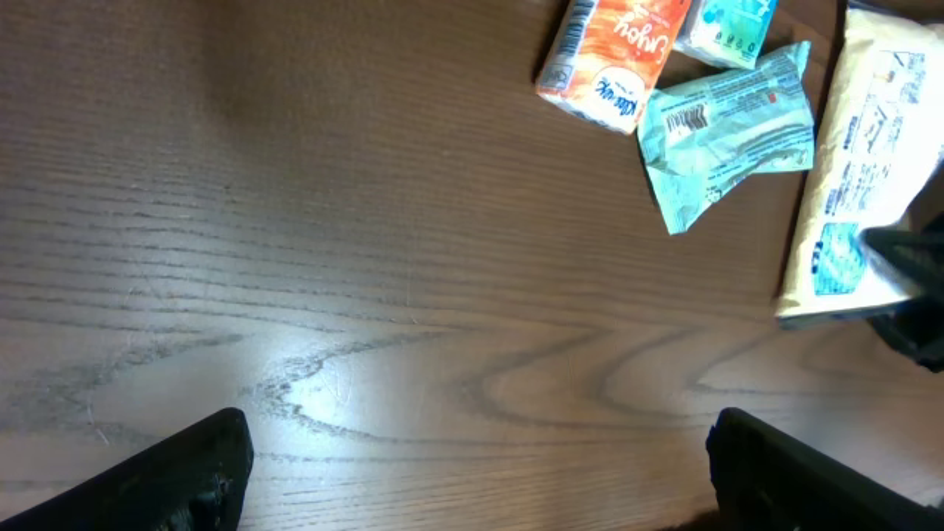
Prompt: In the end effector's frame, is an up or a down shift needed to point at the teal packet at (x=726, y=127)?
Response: up

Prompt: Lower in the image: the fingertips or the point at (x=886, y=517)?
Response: The point at (x=886, y=517).

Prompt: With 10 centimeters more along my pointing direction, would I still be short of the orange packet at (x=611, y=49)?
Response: Yep.

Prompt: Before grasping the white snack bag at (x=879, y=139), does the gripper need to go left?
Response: Nope.

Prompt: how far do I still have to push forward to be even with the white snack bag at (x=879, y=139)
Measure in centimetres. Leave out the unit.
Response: 26.7

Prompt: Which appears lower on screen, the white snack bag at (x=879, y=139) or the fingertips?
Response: The fingertips.

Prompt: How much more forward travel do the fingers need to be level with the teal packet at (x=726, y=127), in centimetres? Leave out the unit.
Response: 20.1

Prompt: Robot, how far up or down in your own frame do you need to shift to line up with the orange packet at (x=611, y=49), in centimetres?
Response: 6.6 up

